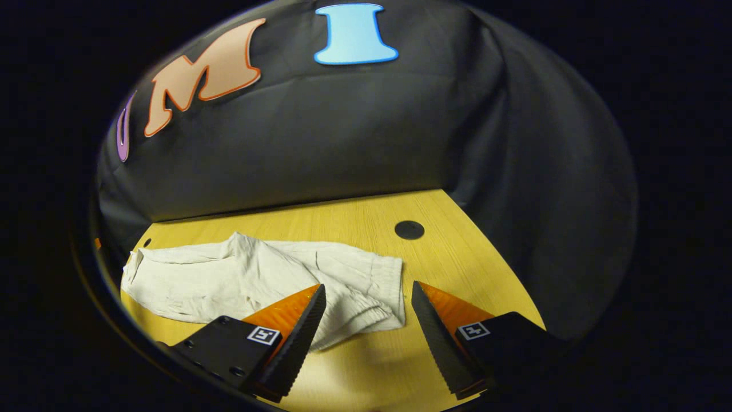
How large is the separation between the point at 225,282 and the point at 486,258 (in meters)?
0.470

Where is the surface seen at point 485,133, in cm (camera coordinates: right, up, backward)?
(30.9, 23.0, -36.5)

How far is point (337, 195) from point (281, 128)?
8.51 inches

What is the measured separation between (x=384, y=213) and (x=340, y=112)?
257 mm

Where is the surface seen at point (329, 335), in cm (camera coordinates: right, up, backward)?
(-4.1, -15.5, -15.6)

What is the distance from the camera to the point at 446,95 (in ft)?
0.984

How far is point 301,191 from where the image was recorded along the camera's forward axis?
40.5 cm

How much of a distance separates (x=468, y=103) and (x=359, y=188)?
359 mm

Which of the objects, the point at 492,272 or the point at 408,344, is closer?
the point at 408,344

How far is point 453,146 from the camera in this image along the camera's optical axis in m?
0.383

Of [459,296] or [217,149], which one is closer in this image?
[459,296]

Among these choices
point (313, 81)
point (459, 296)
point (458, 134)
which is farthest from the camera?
point (458, 134)

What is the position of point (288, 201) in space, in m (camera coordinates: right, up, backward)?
(-0.187, 0.027, -0.416)

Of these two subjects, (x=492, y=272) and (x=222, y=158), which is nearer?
(x=492, y=272)

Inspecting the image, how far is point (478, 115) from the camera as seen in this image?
1.095 ft

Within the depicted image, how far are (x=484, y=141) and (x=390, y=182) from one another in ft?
0.948

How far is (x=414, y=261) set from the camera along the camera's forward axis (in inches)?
11.20

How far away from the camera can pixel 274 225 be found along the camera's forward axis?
38.7 cm

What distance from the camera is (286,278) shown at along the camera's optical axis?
8.60 inches

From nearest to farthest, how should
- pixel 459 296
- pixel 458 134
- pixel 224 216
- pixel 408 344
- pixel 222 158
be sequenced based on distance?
pixel 408 344
pixel 459 296
pixel 222 158
pixel 458 134
pixel 224 216

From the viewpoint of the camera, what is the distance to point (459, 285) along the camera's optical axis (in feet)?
0.767

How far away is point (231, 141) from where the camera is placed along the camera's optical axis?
0.292m

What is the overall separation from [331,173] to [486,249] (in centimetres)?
36.2
